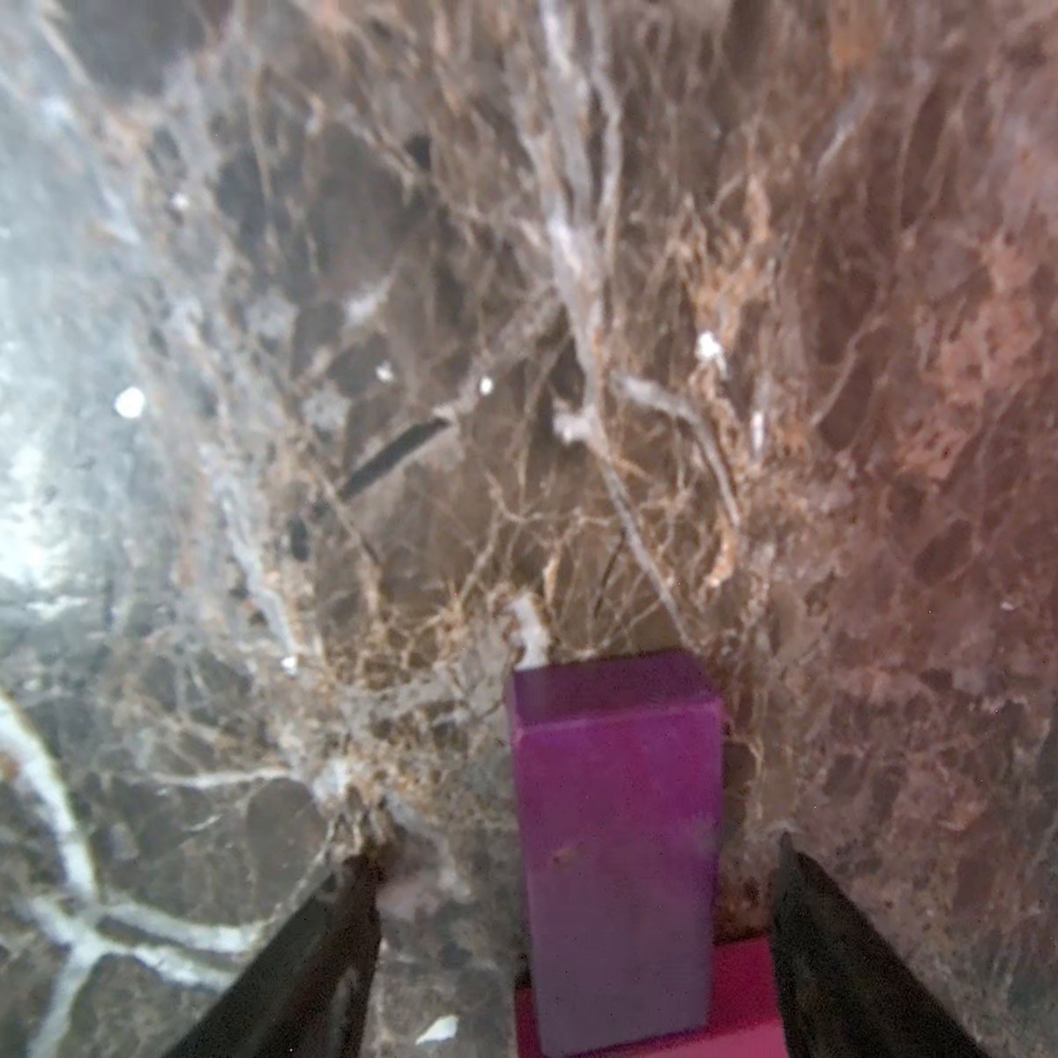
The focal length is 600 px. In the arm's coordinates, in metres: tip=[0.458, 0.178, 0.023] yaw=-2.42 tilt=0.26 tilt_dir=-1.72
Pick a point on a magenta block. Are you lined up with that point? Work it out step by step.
Magenta block: pixel (738, 988)
Spot straight below the gripper: (574, 882)
Error right in the picture ≈ 0.029 m
Error up in the picture ≈ -0.024 m
Picture right, in the arm's axes = (cos(yaw), sin(yaw)) = (cos(-2.42), sin(-2.42)) = (-0.751, -0.661)
Picture up, in the arm's axes = (-sin(yaw), cos(yaw)) = (0.661, -0.751)
Move = error right × picture right + error up × picture up = 0.029 × (-0.751, -0.661) + (-0.024) × (0.661, -0.751) = (-0.038, -0.001) m
Goal = tip + move = (0.458, 0.178) + (-0.038, -0.001) = (0.420, 0.177) m
Distance to move = √((-0.038)² + (-0.001)²) = 0.038 m
Lined up (within 0.02 m)? 0.038 ≥ 0.02, so no
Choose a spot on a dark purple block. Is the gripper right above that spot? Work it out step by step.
Dark purple block: pixel (614, 851)
Spot straight below the gripper: (574, 882)
Error right in the picture ≈ 0.004 m
Error up in the picture ≈ 0.012 m
Picture right, in the arm's axes = (cos(yaw), sin(yaw)) = (cos(-2.42), sin(-2.42)) = (-0.751, -0.661)
Picture up, in the arm's axes = (-sin(yaw), cos(yaw)) = (0.661, -0.751)
Move = error right × picture right + error up × picture up = 0.004 × (-0.751, -0.661) + 0.012 × (0.661, -0.751) = (0.005, -0.012) m
Goal = tip + move = (0.458, 0.178) + (0.005, -0.012) = (0.463, 0.166) m
Distance to move = √(0.005² + (-0.012)²) = 0.013 m
Lined up (within 0.02 m)? 0.013 < 0.02, so yes
